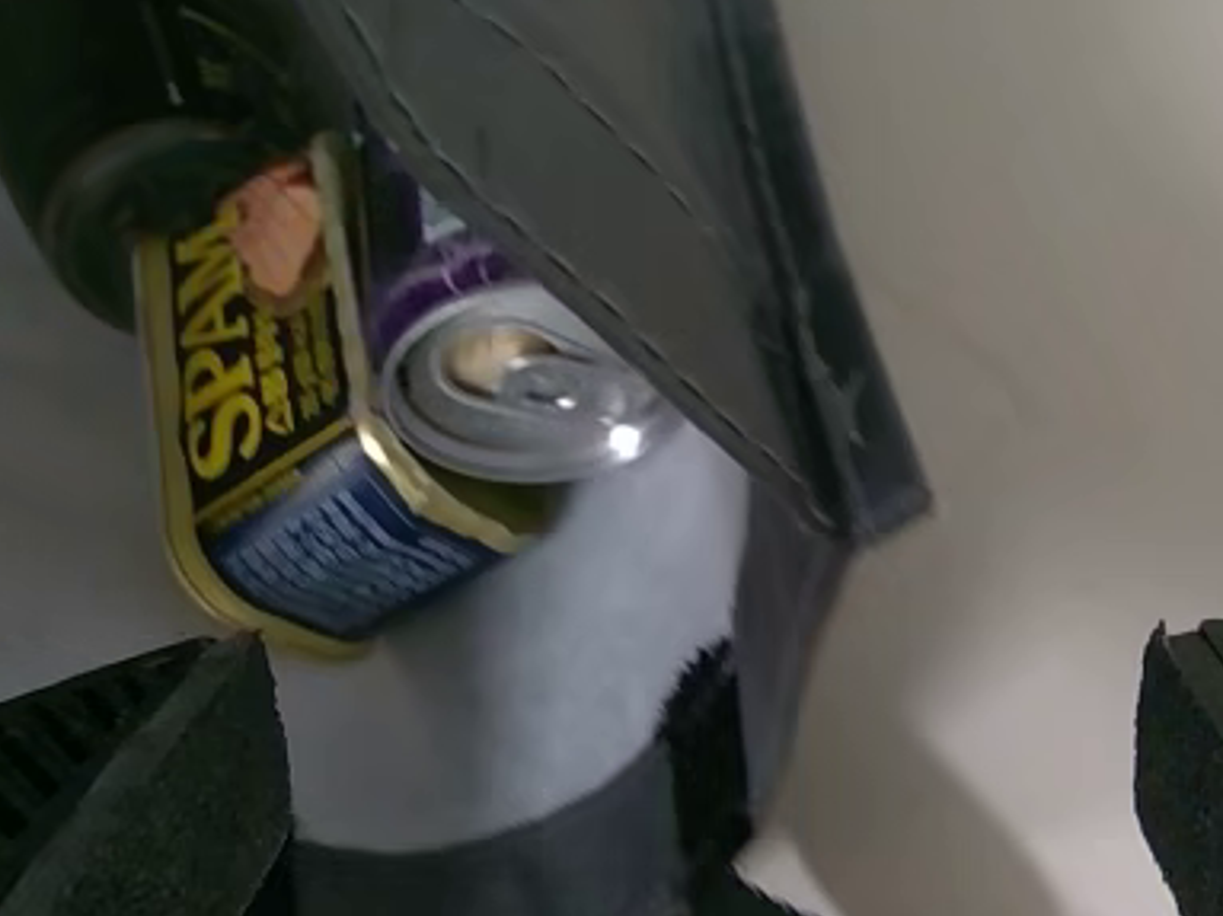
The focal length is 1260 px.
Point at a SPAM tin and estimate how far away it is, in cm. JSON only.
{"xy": [304, 518], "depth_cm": 22.2}
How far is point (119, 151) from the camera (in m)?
0.269
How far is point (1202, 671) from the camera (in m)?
0.105
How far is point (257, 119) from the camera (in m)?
0.280
